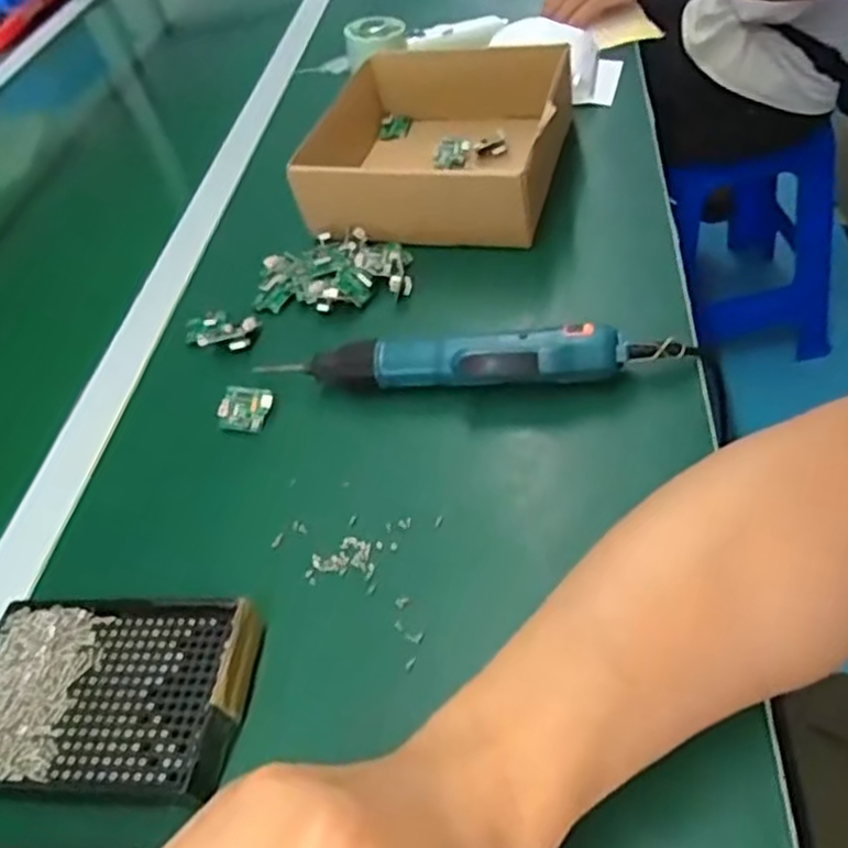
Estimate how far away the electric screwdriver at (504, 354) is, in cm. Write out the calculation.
Edges: (269, 374), (683, 343)
Real size across the line of sight ~ 26.4 cm
Apparent size = sqrt((683 - 269)**2 + (374 - 343)**2) = 415 px
Focal length ~ 740 px
Distance from the camera = focal length * real size / apparent size = 740 * 26.4 / 415 = 47.1 cm
